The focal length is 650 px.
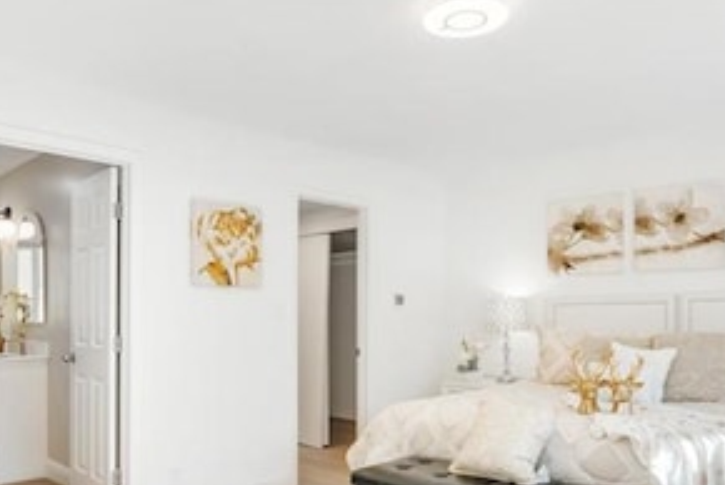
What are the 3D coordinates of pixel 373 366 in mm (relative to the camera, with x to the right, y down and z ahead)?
(87, 1052, 5296)

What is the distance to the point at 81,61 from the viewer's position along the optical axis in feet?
11.0

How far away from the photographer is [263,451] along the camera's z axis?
4320 millimetres

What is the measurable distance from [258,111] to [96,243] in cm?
128

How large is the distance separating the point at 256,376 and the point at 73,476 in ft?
4.56

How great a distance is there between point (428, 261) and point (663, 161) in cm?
201

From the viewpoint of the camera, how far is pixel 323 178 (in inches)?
194

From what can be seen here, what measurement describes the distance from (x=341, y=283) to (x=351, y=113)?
3.57m

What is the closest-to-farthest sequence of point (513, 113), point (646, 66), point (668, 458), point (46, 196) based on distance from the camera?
point (668, 458), point (646, 66), point (513, 113), point (46, 196)

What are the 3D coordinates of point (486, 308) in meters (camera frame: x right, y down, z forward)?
(1.06, 0.61, 5.62)

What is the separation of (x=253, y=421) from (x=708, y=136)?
3636 millimetres

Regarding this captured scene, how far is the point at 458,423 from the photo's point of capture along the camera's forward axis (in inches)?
121

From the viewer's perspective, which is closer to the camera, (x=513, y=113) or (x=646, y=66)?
(x=646, y=66)

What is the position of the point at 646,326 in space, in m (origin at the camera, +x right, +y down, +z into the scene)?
(2.03, 0.63, 4.67)

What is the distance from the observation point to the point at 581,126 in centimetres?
446

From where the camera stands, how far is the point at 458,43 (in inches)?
125

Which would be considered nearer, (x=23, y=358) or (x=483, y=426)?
(x=483, y=426)

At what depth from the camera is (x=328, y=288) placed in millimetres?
7036

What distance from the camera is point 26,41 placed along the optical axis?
3.12 metres

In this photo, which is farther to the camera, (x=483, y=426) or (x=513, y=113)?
(x=513, y=113)

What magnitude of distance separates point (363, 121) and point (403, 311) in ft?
6.20

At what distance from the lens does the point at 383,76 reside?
11.7 feet

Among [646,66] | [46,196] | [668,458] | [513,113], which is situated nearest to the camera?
[668,458]
